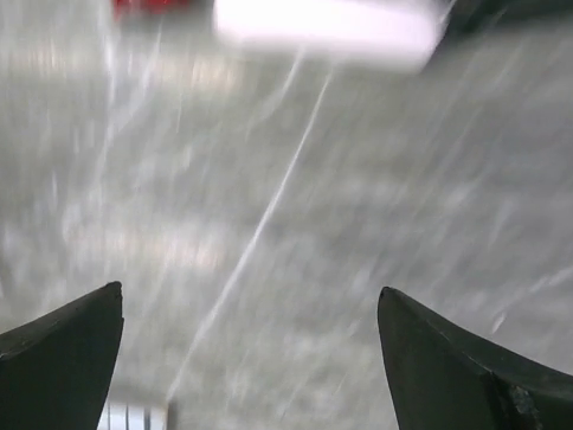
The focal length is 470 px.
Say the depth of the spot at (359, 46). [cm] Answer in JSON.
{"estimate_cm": 25.7}
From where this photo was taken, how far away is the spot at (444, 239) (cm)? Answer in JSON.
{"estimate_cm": 27.7}
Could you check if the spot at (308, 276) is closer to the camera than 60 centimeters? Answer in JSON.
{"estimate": true}
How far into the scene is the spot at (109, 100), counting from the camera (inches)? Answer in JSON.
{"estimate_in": 10.8}
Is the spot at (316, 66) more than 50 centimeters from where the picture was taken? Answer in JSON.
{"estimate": false}
